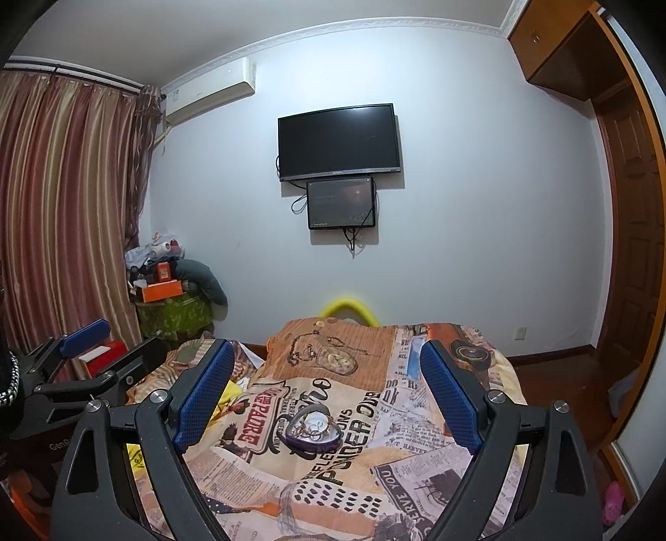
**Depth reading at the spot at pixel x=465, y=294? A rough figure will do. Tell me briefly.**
Somewhere near 5ft.

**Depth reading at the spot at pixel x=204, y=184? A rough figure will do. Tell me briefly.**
Somewhere near 6ft.

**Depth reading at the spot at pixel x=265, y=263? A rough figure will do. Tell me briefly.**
Somewhere near 6ft.

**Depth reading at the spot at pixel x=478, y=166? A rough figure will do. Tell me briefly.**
Somewhere near 4ft.

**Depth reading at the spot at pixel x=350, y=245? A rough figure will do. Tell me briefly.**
Somewhere near 5ft.

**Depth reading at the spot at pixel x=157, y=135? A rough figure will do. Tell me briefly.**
Somewhere near 6ft.

